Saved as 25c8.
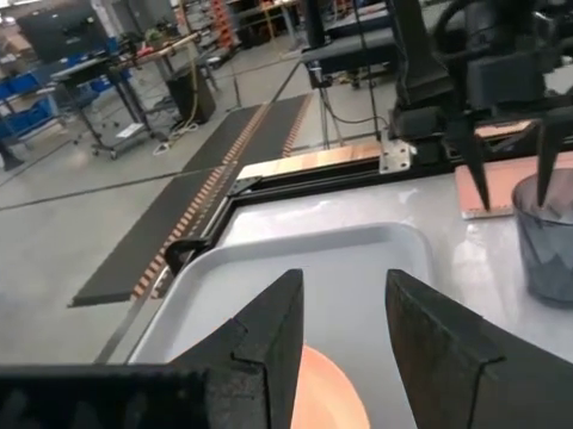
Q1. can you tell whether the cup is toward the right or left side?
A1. Right.

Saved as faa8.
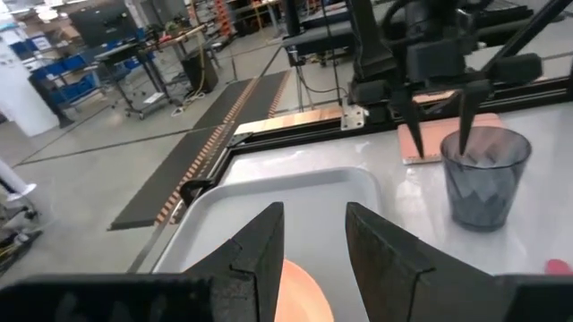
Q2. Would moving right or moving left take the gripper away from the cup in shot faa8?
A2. Left.

